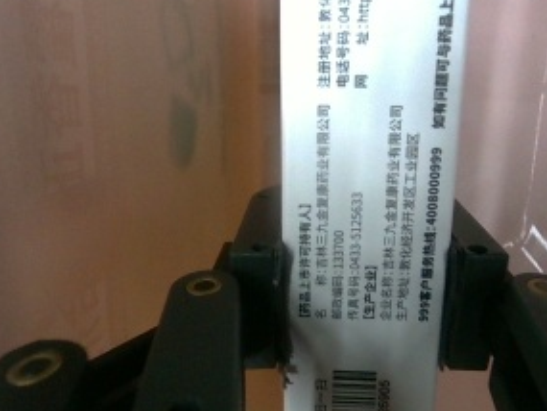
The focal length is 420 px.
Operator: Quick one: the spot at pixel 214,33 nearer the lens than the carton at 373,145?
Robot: nope
